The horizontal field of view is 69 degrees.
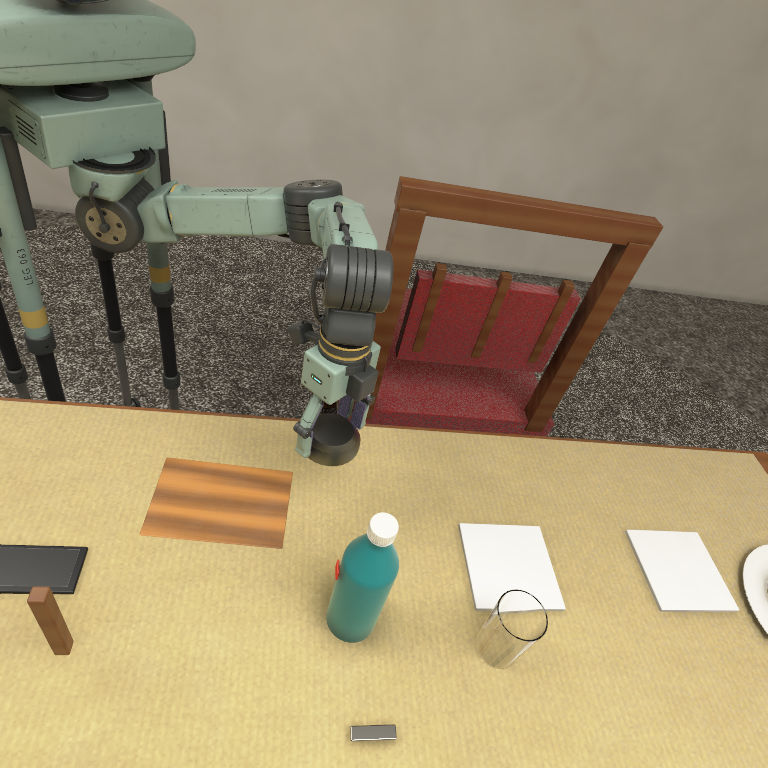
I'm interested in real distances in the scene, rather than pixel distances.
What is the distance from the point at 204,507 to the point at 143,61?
27.74 inches

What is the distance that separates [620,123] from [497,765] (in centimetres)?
267.9

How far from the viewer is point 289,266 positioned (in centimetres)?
268.2

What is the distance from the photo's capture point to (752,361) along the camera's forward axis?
2.89 metres

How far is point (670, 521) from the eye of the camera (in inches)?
39.20

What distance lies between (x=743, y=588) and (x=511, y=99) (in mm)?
2196

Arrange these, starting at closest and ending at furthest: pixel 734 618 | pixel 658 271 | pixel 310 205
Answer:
1. pixel 310 205
2. pixel 734 618
3. pixel 658 271

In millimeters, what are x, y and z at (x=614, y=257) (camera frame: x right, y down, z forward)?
(468, -257, 1135)

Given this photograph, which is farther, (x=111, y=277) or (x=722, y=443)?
(x=722, y=443)

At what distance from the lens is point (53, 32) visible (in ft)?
2.53

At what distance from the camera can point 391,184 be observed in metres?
2.67

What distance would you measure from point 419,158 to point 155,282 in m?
1.69

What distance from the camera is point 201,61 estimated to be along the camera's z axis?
2.25 meters

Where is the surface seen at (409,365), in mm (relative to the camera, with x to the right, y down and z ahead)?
(69, -50, 1520)

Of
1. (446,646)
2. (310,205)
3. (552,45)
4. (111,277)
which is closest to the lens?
(446,646)

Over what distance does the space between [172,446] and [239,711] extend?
0.41 meters

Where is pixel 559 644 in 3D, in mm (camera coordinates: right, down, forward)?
(248, 368, 790)

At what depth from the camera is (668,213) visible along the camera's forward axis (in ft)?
9.52

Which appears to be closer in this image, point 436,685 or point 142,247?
point 436,685

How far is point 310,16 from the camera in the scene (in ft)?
7.12

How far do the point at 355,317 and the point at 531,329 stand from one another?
728 mm

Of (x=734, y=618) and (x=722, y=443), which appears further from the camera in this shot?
(x=722, y=443)

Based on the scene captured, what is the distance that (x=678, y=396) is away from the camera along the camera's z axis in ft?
8.35
